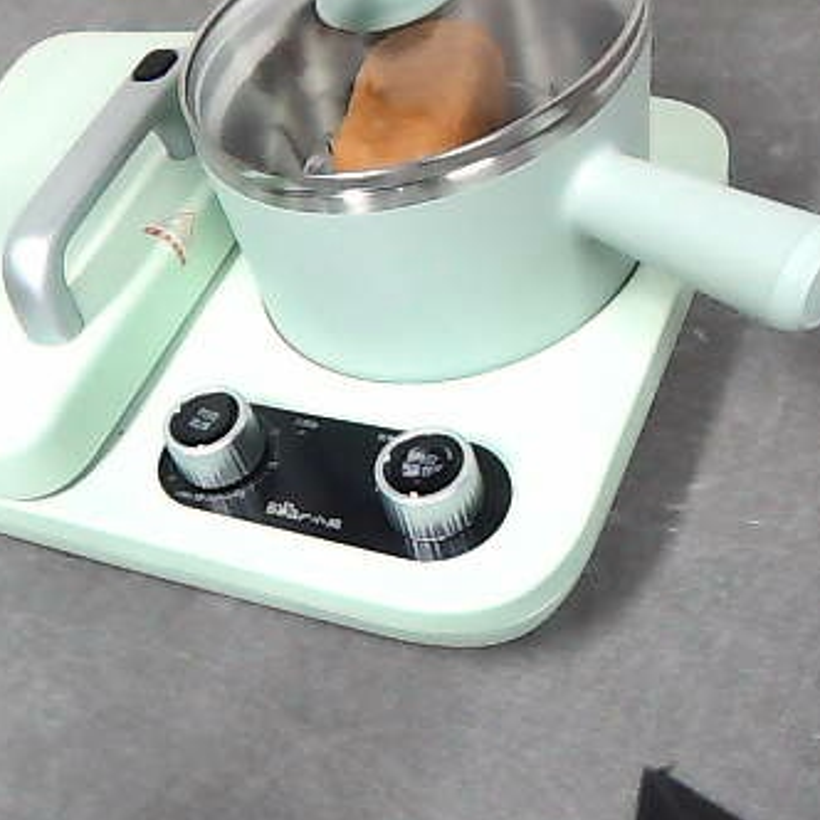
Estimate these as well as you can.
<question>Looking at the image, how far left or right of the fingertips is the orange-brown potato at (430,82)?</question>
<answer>right: 4.8 cm</answer>
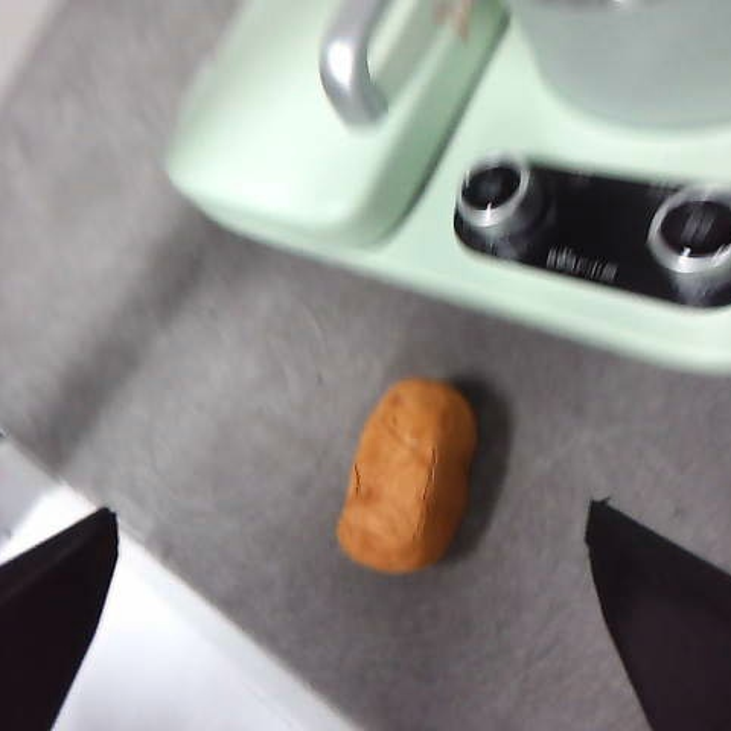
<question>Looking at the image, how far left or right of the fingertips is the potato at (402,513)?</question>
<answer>right: 2.2 cm</answer>
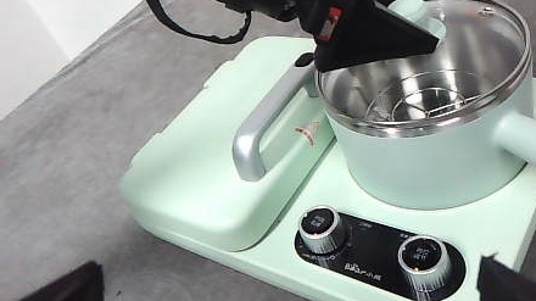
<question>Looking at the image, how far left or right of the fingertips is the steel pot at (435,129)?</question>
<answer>right: 9.6 cm</answer>
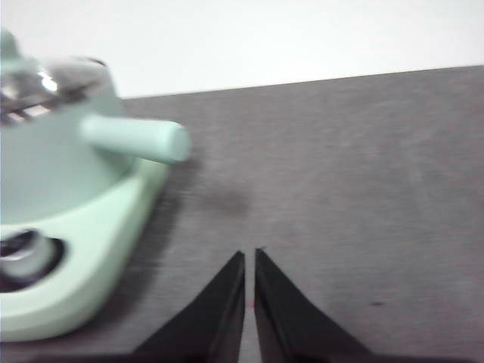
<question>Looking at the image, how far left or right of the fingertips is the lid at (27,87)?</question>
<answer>left: 18.7 cm</answer>
